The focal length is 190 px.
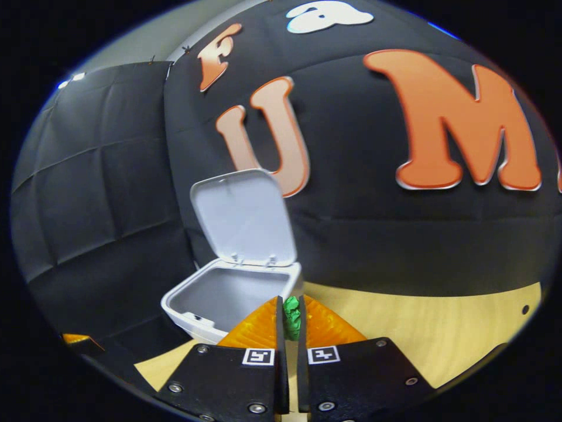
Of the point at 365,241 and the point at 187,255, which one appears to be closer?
the point at 365,241

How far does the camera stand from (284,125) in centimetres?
37.1

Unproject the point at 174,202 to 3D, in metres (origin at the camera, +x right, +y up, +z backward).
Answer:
(-0.462, 0.045, -0.717)

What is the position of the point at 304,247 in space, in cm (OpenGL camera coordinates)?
(6.7, -11.9, -53.3)

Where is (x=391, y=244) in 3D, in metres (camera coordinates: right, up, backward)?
(0.253, -0.084, -0.370)

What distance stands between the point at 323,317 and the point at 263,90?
469 mm

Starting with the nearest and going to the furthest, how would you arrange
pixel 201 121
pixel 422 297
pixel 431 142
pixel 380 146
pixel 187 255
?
pixel 431 142 < pixel 380 146 < pixel 422 297 < pixel 201 121 < pixel 187 255

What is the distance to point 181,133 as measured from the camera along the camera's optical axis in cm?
62.5

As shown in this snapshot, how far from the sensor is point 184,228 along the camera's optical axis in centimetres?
74.8

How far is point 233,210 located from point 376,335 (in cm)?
49.2

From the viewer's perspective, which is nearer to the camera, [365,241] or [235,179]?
[235,179]

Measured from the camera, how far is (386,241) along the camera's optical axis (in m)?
0.375

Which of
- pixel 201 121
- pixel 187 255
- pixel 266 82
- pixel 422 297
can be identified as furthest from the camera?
pixel 187 255

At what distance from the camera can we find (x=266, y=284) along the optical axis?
37.0 centimetres

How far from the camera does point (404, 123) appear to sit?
0.233m

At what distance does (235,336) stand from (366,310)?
0.517 metres

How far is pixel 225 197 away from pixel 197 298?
236 millimetres

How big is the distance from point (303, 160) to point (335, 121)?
12.0cm

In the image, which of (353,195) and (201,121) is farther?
(201,121)

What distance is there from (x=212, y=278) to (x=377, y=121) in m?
0.480

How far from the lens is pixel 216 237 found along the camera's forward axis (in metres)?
0.371

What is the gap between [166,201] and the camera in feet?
2.247

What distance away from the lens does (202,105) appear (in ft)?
1.682
